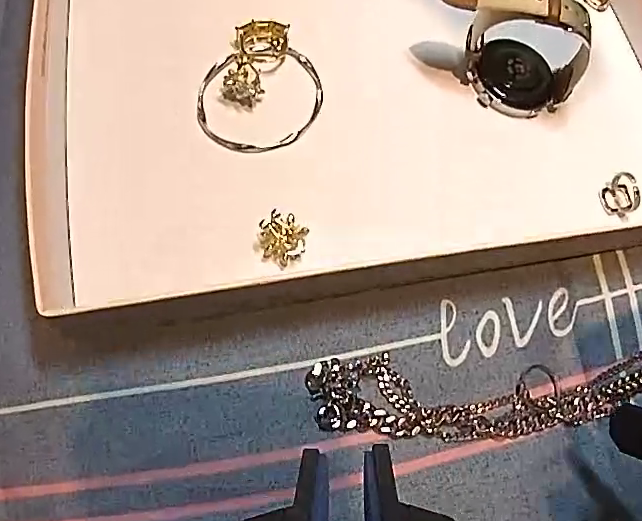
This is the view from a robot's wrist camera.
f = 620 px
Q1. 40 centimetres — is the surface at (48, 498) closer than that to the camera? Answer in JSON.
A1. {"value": true}

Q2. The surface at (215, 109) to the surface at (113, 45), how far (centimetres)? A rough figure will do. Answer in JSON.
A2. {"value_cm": 6}

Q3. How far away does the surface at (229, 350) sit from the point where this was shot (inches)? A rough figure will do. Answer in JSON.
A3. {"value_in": 8}

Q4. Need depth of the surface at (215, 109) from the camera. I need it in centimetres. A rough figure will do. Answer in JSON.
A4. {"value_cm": 25}

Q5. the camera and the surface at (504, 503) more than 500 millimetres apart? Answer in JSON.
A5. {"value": false}

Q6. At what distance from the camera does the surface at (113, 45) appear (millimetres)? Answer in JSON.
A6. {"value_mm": 255}

